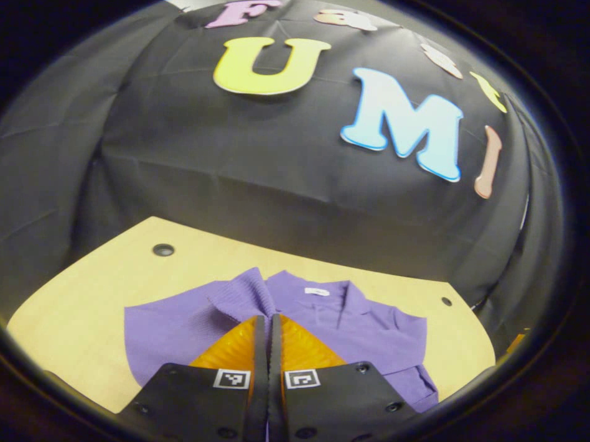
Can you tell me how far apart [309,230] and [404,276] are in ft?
1.34

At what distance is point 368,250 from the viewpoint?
1.882 feet

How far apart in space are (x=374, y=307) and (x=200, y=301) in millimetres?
374

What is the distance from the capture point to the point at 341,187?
50.8 centimetres

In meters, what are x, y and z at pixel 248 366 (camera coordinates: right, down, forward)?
(-0.019, 0.079, 0.068)

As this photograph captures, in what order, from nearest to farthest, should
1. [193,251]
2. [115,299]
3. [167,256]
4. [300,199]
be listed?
[115,299] < [167,256] < [193,251] < [300,199]

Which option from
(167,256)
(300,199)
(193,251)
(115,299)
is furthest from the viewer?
(300,199)

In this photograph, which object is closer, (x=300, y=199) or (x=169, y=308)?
(x=169, y=308)

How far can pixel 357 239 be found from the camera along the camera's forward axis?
561 mm

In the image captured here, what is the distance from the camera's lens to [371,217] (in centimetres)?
53.3

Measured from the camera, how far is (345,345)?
27.0 centimetres

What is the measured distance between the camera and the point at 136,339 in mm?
163

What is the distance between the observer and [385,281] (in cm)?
55.4

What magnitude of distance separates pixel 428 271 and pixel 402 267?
0.14 m

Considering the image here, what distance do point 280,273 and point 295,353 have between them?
1.168 ft

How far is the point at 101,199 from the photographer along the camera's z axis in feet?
1.79

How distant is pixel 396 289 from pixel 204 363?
1.958 feet

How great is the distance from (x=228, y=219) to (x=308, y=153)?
1.011 ft

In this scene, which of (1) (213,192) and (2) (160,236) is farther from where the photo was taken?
(1) (213,192)

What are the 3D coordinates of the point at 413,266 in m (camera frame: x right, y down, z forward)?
(0.423, 0.174, 0.595)

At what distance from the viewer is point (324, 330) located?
1.021 feet

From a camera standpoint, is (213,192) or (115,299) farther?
(213,192)

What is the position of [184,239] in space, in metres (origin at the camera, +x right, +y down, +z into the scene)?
(-0.292, 0.056, 0.468)
